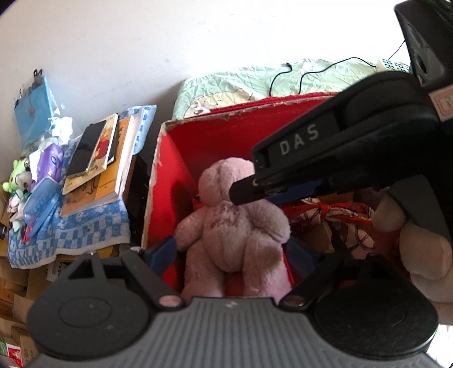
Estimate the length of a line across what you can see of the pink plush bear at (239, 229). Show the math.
Actual span ≈ 9.5 cm
Endpoints: (174, 231), (289, 229)
Span in the image = sqrt((289 - 174)^2 + (231 - 229)^2) = 115 px
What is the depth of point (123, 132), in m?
0.441
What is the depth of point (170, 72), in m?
0.518
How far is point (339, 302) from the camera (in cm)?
5.6
